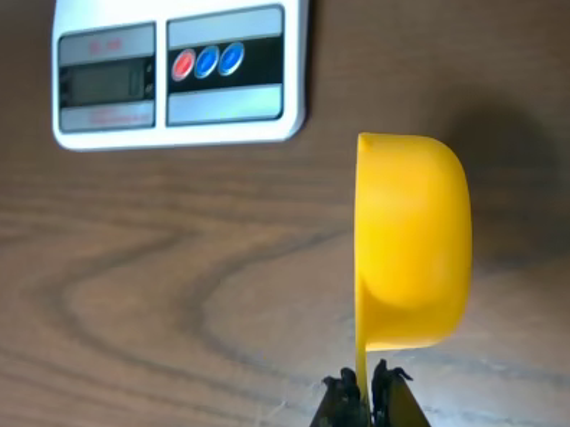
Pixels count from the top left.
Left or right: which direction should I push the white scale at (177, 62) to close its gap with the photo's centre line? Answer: right
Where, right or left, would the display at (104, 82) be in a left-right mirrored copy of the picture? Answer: right
